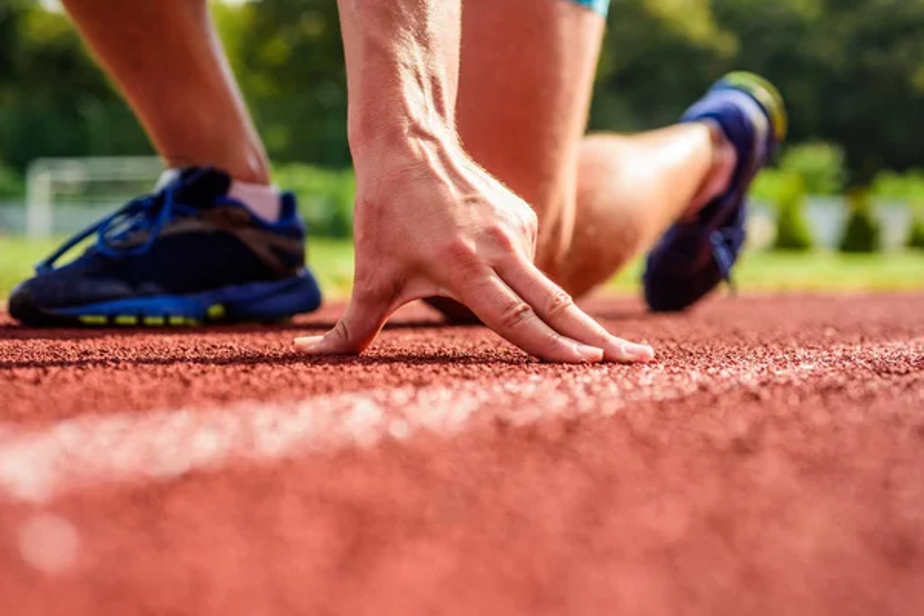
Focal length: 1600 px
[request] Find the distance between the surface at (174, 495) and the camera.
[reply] Approx. 0.84 meters.
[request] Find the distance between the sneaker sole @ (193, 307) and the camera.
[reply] Approx. 1.46 meters.
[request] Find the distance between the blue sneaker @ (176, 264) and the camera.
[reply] Approx. 1.46 meters.
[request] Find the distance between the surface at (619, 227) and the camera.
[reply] Approx. 1.56 meters.
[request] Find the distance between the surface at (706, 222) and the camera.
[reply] Approx. 1.75 meters.
